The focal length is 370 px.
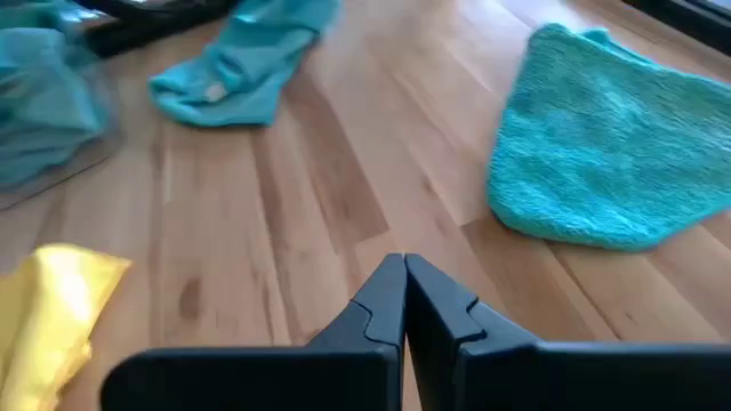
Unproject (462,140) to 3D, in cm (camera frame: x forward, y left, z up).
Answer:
(30.8, -7.5, 5.4)

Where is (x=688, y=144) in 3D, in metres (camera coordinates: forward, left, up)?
(0.256, -0.221, 0.043)

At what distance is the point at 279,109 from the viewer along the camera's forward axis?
0.38 m

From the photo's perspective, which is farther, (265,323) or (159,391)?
(265,323)

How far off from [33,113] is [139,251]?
17.1 cm

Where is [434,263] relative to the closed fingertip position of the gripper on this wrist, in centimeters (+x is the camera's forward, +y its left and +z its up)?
(13.8, -3.1, -1.9)

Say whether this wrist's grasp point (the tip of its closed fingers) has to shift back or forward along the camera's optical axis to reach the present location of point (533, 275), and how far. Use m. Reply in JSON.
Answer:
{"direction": "forward", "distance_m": 0.121}

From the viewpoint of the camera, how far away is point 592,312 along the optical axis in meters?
0.21

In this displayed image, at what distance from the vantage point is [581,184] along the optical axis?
24.9cm

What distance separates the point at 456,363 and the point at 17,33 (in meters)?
0.48

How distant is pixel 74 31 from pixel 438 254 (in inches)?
19.64

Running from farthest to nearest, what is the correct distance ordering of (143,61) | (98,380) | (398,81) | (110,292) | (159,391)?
(143,61) → (398,81) → (110,292) → (98,380) → (159,391)

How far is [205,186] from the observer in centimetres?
33.2

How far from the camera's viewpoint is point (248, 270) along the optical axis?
0.890 ft

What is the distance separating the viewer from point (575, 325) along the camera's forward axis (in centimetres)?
20.8

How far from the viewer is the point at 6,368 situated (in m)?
0.22

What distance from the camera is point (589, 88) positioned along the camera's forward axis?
0.29m

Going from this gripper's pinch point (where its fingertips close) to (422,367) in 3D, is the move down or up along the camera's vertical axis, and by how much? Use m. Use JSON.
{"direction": "down", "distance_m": 0.017}

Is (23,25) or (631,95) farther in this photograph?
(23,25)

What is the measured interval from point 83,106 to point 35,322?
21.1cm

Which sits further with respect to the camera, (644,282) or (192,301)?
(192,301)

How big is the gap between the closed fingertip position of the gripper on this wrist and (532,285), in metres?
0.15

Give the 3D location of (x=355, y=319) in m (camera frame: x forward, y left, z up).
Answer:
(0.067, 0.003, -0.020)

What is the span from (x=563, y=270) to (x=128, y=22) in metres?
0.61

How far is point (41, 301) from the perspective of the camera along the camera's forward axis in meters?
0.24

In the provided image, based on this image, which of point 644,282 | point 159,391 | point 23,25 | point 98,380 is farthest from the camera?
point 23,25

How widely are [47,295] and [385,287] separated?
278 millimetres
